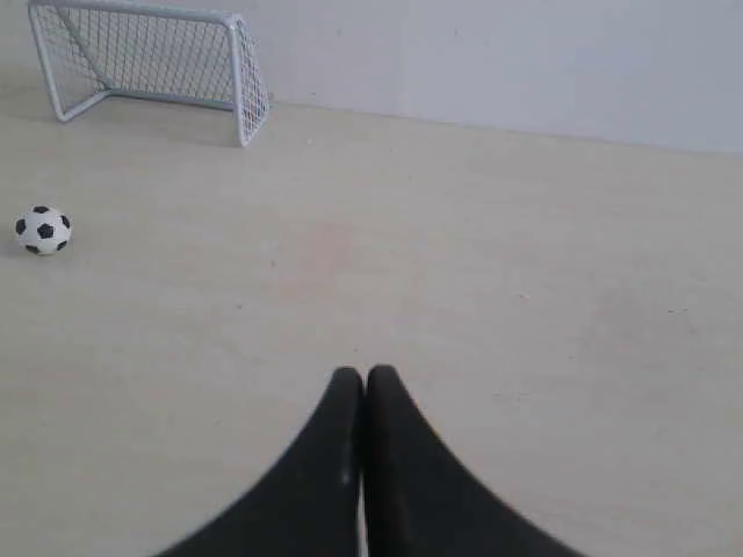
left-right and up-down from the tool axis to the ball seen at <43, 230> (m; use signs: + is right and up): [-0.225, -0.053]
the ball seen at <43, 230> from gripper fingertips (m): 0.369
